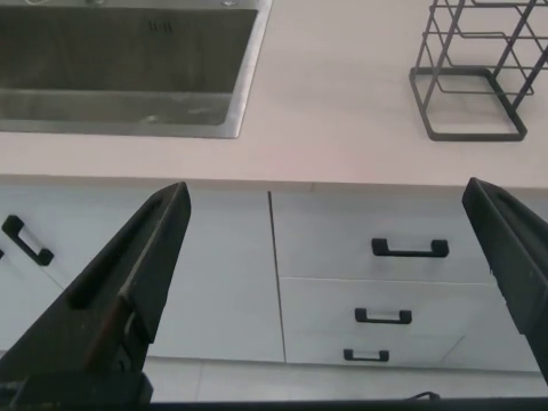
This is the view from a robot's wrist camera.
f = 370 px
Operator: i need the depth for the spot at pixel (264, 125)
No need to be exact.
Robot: Roughly 47 centimetres from the viewpoint.
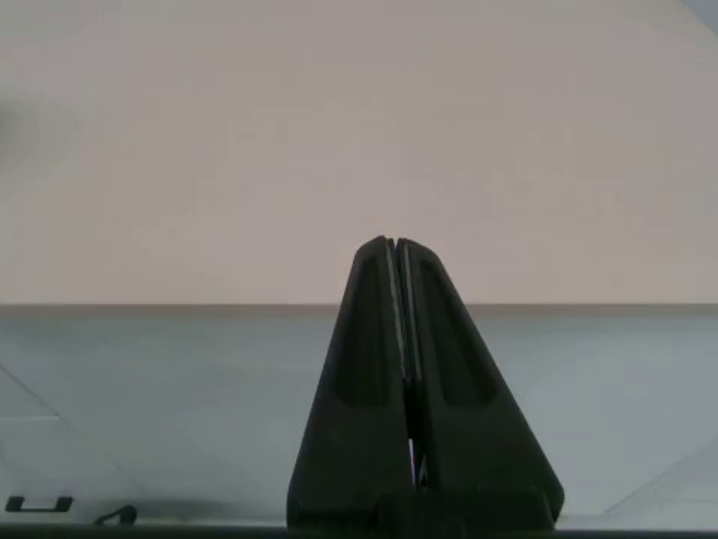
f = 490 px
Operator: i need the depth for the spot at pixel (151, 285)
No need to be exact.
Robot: Roughly 37 centimetres from the viewpoint.
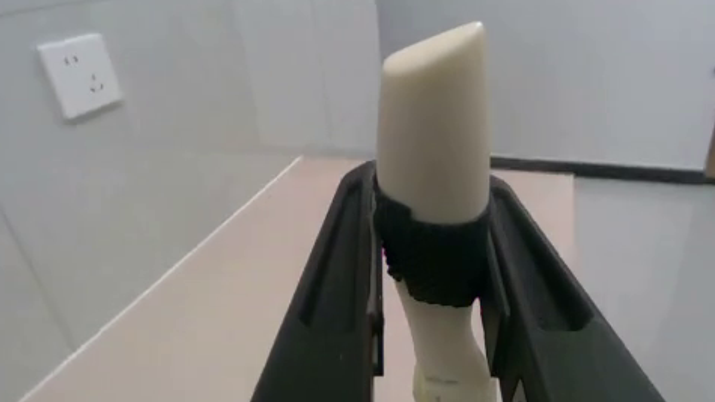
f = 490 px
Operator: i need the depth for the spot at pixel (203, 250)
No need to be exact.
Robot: Roughly 83 centimetres from the viewpoint.
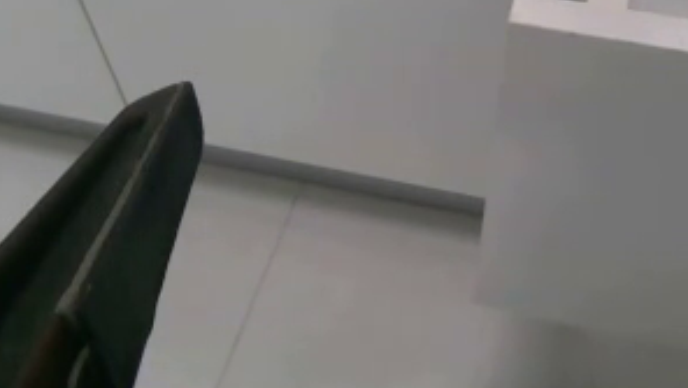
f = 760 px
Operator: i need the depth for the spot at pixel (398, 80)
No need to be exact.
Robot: Roughly 65 centimetres from the viewpoint.
